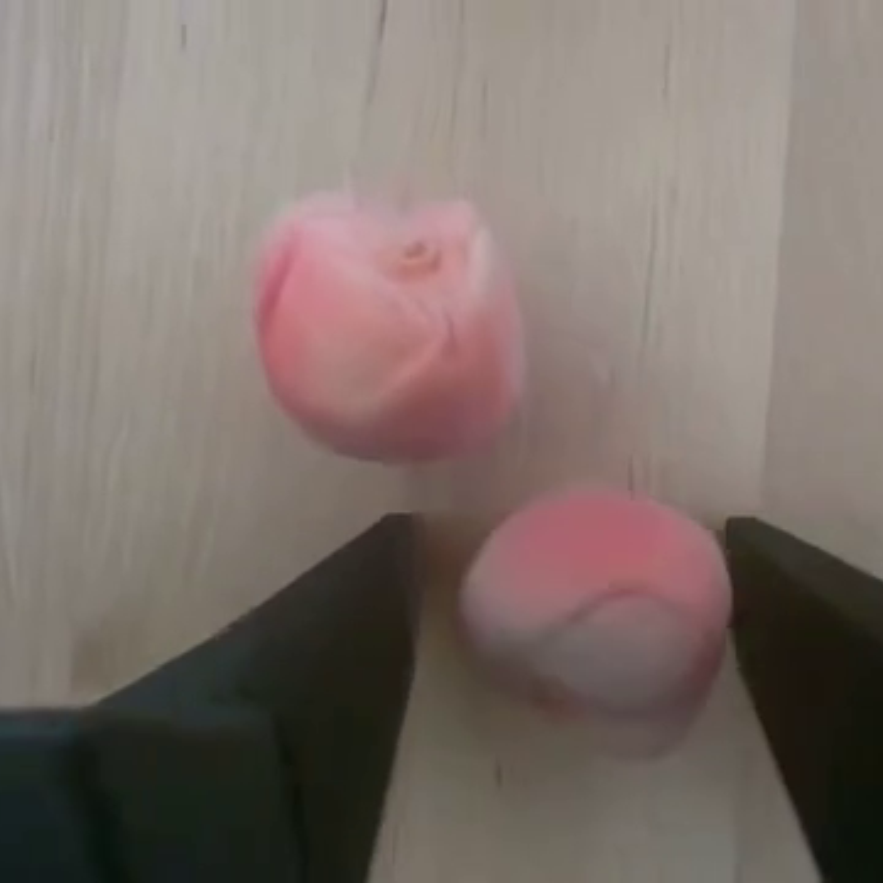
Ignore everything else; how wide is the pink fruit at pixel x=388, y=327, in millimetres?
It's about 29 mm across.

